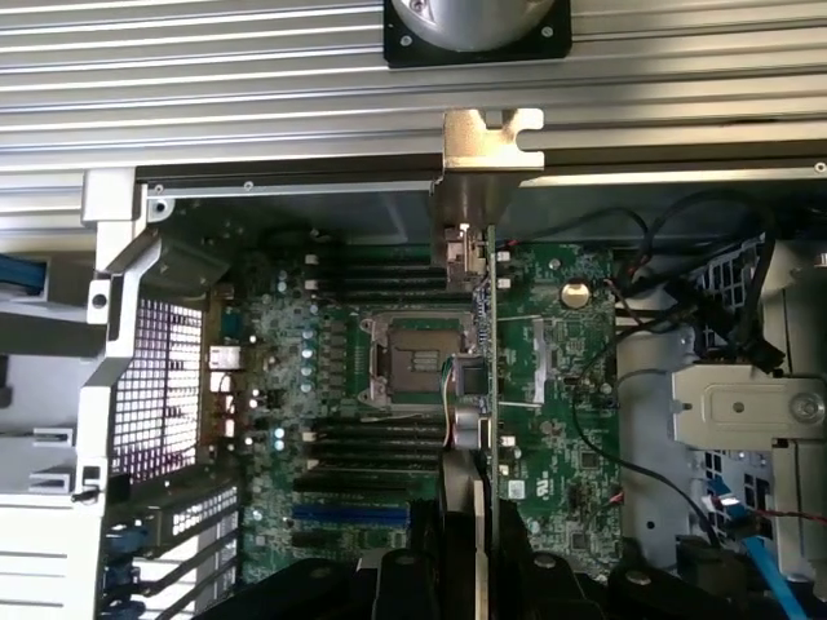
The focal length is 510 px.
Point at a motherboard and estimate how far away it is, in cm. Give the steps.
Pixel: (349, 332)
Endpoints: (234, 413), (569, 404)
Size in the image = sqrt((569 - 234)^2 + (413 - 404)^2) = 335 px
True size ≈ 25.9 cm
Depth = focal length * true size / size in the image = 510 * 25.9 / 335 = 39.4 cm
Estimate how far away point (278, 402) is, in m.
0.402
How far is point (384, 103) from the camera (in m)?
0.442
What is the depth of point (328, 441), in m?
0.389
